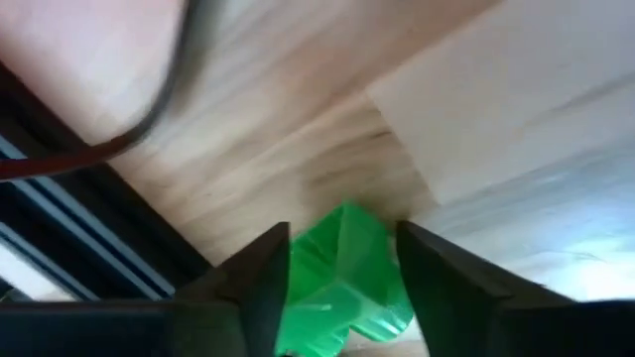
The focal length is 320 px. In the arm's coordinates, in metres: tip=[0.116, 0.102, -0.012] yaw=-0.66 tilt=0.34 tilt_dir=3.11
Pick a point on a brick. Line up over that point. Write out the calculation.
Brick: at (341, 278)
Where the gripper would land: (349, 237)
Offset right in the image ~ 0.003 m
Offset up in the image ~ 0.009 m (measured in the arm's xy plane; from this camera angle, the point appears below the landing spot)
Image right, in the arm's axes = (cos(yaw), sin(yaw)) = (cos(-0.66), sin(-0.66)) = (0.790, -0.613)
Image up, in the arm's axes = (-sin(yaw), cos(yaw)) = (0.613, 0.790)
Move = offset right * image right + offset up * image up = 0.003 * (0.790, -0.613) + 0.009 * (0.613, 0.790) = (0.008, 0.005) m
Goal = tip + move = (0.116, 0.102) + (0.008, 0.005) = (0.124, 0.107) m
Distance to move = sqrt(0.008**2 + 0.005**2) = 0.009 m
Lined up before the move (within 0.02 m)? 0.009 < 0.02, so yes
